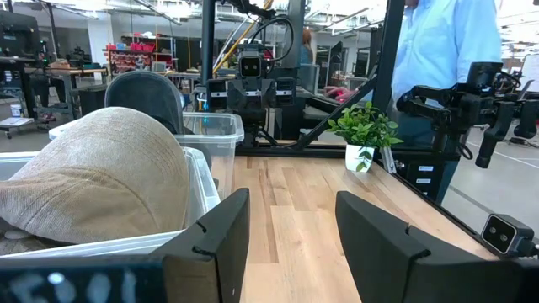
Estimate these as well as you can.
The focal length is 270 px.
Operator: Which way is the bin at pixel (205, 199) from the gripper, left or right?
Robot: left
Operator: Ignoring left-right and up-down, how far ahead of the fingers along the tool axis is the bin at pixel (205, 199)?
Robot: 123 millimetres
Operator: Looking at the image, how far left or right of the fingertips is the hat?
Robot: left by 134 millimetres
Operator: Give the along-axis distance from the fingertip plane to the hat.
Robot: 77 millimetres
